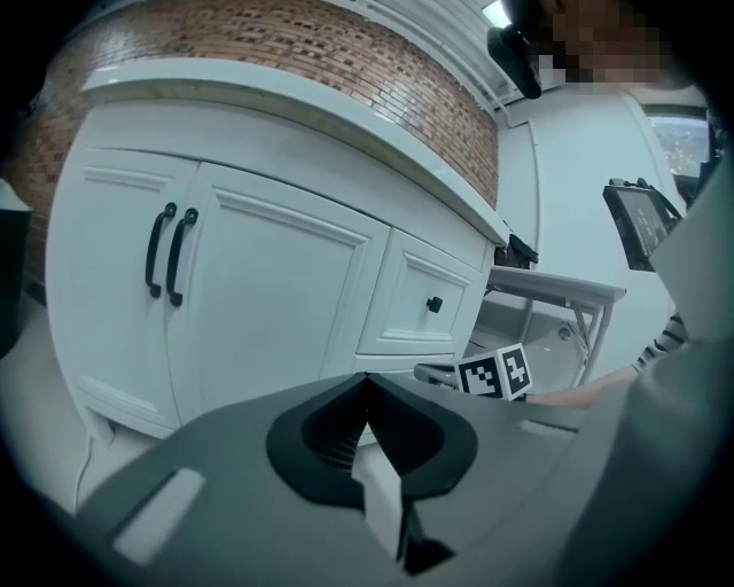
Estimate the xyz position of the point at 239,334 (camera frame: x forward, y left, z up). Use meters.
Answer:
(0.203, 0.178, -0.058)

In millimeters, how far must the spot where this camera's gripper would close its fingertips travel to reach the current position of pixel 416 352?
268

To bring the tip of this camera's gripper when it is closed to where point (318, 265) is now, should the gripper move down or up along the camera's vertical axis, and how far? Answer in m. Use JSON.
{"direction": "up", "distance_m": 0.091}

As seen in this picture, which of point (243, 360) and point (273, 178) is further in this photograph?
point (243, 360)

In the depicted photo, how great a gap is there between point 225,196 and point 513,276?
0.87 meters

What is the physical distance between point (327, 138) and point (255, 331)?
0.969ft

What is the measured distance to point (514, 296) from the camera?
1.02 metres

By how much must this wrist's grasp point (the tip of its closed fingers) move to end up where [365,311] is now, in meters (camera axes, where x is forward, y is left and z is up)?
(0.167, 0.013, 0.023)

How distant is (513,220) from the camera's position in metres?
1.09

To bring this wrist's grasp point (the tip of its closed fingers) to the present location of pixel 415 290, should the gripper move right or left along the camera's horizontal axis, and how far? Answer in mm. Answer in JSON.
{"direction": "right", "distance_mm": 81}

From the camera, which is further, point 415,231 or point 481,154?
point 481,154

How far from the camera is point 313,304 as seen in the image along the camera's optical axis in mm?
242

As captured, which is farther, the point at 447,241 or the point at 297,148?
the point at 447,241

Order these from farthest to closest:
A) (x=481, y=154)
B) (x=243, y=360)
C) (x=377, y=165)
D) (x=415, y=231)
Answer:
(x=481, y=154) > (x=415, y=231) > (x=377, y=165) > (x=243, y=360)

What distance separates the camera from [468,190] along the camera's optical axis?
0.944ft

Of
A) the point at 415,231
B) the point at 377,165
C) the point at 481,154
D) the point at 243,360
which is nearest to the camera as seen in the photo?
the point at 243,360

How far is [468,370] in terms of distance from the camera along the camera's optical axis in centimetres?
21.1

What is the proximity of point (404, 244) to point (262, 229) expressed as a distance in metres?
0.22

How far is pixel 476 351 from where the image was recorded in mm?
688

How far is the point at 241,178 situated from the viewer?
165 mm

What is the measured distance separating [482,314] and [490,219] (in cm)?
111.6

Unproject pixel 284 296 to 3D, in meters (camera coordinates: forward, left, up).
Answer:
(0.222, 0.114, -0.005)

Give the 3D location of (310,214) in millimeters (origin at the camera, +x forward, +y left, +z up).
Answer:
(214, 78, 104)

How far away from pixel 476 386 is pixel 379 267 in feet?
0.74

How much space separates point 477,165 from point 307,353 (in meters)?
1.64

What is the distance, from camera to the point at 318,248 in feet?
0.75

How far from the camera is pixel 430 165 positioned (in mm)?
237
